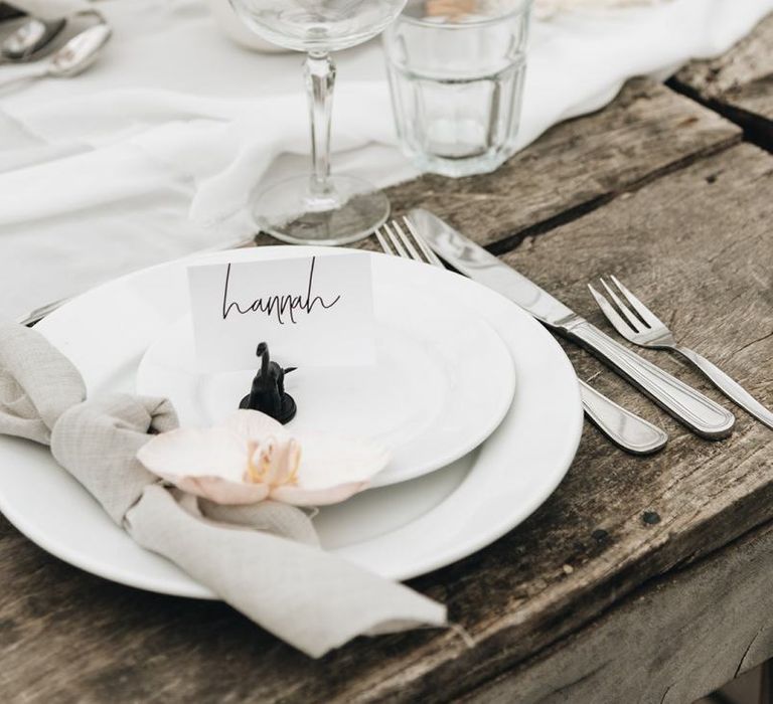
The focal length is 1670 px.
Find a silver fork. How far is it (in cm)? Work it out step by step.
Pixel: (591, 397)
Edges: (383, 224), (655, 452)
Size in the image = sqrt((655 - 383)**2 + (452 - 224)**2) = 355 px
Physical size ~ 17.5 cm
Depth = focal length * physical size / size in the image = 1670 * 17.5 / 355 = 82.3 cm
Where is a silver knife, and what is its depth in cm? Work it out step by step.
Pixel: (575, 329)
Edges: (412, 214), (729, 431)
Size in the image = sqrt((729 - 412)**2 + (431 - 214)**2) = 384 px
Physical size ~ 20.4 cm
Depth = focal length * physical size / size in the image = 1670 * 20.4 / 384 = 88.7 cm
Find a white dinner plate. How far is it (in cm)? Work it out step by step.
Pixel: (375, 400)
Edges: (137, 382), (514, 382)
Size in the image = 514 - 137 = 377 px
Physical size ~ 18.0 cm
Depth = focal length * physical size / size in the image = 1670 * 18.0 / 377 = 79.7 cm
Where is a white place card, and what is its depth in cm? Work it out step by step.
Pixel: (283, 312)
Edges: (192, 316), (371, 308)
Size in the image = sqrt((371 - 192)**2 + (316 - 308)**2) = 179 px
Physical size ~ 8.5 cm
Depth = focal length * physical size / size in the image = 1670 * 8.5 / 179 = 79.3 cm
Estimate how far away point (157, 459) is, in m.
0.71
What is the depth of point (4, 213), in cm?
103.9
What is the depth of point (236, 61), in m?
1.24
